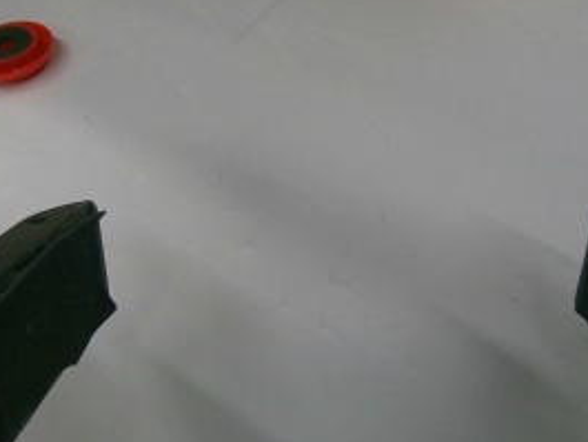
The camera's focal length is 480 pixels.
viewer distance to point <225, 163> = 13.8cm
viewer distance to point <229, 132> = 14.4cm
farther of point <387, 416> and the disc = The disc
